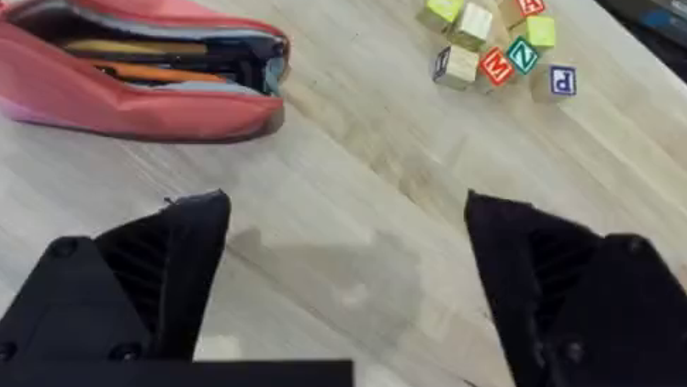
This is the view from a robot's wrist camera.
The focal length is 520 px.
distance from camera to the bag @ x=119, y=71?

The camera is 375 mm from the bag @ x=119, y=71.

What's nearer the camera in this picture, pixel x=232, y=175 or pixel x=523, y=141?

That's pixel x=232, y=175.

How far does pixel x=564, y=185 lie from the point of view of this shot?

Close to 532 mm.

camera to pixel x=421, y=4 distance pls

Estimated at 508 mm.

At what distance from the camera does pixel x=583, y=65 appear?

Estimated at 551 mm.

What distance separates pixel x=383, y=0 from the camera?

498 mm or so.

